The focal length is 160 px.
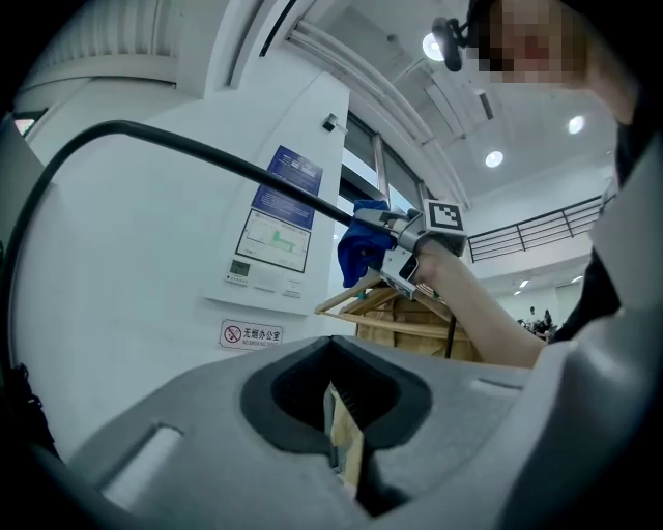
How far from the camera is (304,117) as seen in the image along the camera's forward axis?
91.8 centimetres

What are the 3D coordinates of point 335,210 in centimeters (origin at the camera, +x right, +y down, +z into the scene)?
(0.8, -10.2, 30.1)

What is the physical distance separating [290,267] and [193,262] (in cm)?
38.5

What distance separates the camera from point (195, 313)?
1.449ft

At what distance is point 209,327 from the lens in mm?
463

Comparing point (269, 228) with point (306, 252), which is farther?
point (306, 252)

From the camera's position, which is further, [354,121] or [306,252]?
[354,121]

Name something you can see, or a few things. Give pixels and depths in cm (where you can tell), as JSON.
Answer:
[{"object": "pole", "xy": [185, 147]}, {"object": "cloth", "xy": [361, 248], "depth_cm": 28.8}]

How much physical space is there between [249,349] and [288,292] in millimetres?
282

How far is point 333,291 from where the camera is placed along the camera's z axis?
1.043 metres

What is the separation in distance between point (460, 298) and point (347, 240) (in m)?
0.202

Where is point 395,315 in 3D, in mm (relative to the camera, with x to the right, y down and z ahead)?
(214, 177, 484)

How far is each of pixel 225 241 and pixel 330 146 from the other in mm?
1006

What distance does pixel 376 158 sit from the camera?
216.9cm

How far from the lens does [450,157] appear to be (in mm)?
2892

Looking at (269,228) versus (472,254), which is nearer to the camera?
(269,228)

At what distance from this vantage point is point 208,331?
1.501 feet

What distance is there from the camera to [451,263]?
0.190 meters
